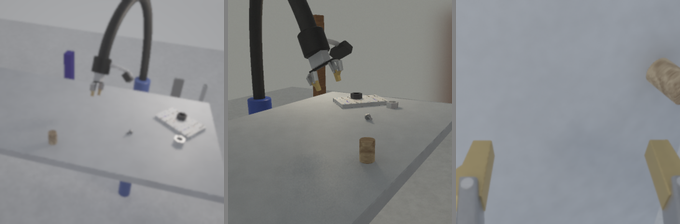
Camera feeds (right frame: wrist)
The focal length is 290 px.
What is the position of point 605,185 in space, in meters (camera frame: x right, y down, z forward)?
(0.058, 0.114, 0.452)

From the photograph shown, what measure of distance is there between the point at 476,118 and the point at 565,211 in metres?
0.256

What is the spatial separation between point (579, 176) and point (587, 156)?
39mm

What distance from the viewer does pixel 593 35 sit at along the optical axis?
0.256 m

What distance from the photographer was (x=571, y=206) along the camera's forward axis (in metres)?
0.445

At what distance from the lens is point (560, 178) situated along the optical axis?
1.243 ft

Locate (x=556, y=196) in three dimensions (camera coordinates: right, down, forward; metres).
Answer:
(-0.016, 0.119, 0.404)

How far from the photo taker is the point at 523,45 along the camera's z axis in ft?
0.751

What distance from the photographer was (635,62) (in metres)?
0.306

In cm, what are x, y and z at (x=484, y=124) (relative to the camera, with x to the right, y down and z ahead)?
(-7.7, 1.1, 26.0)

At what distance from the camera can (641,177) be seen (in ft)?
1.630

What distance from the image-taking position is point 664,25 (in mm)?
291

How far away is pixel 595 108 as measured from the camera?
1.055 ft

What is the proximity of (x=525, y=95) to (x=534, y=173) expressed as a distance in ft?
0.398

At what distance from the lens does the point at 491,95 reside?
0.800 feet
